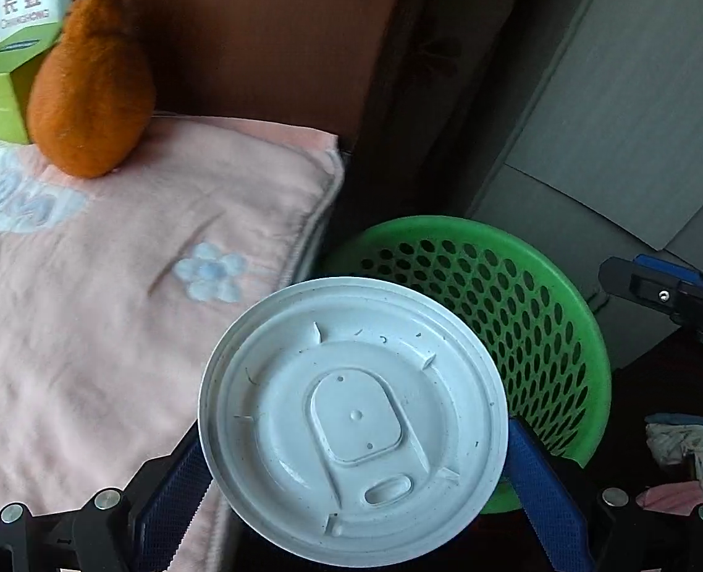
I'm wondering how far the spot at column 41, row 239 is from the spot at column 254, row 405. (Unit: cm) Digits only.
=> 22.5
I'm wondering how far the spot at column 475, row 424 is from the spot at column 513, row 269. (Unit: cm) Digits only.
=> 30.0
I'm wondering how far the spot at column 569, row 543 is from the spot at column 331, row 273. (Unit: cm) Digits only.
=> 27.2
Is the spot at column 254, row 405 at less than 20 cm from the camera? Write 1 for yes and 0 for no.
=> 1
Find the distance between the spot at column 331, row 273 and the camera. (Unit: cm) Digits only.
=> 31.5
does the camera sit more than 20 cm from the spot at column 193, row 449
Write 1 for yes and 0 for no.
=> 0
